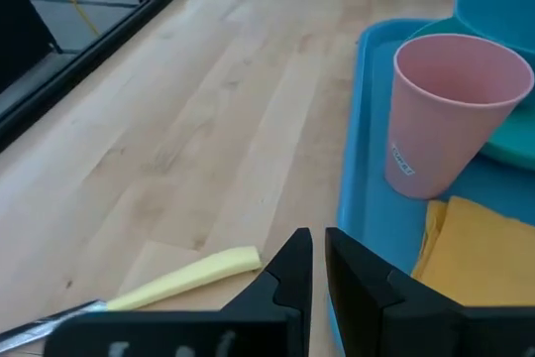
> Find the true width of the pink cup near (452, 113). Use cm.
Around 7.7 centimetres, I'd say.
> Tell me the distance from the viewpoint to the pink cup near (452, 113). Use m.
I'd say 0.193 metres.
